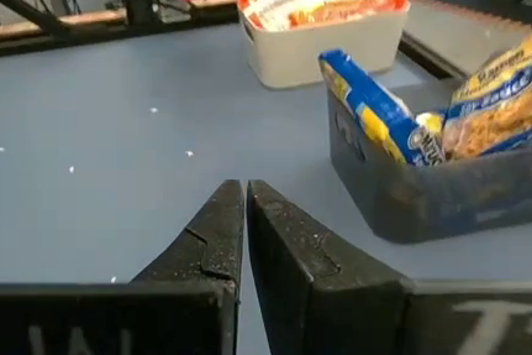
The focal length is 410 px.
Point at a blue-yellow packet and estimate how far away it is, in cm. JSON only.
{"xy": [389, 124], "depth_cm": 25.6}
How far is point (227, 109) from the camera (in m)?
0.495
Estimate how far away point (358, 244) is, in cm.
31.1
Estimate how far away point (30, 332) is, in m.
0.037
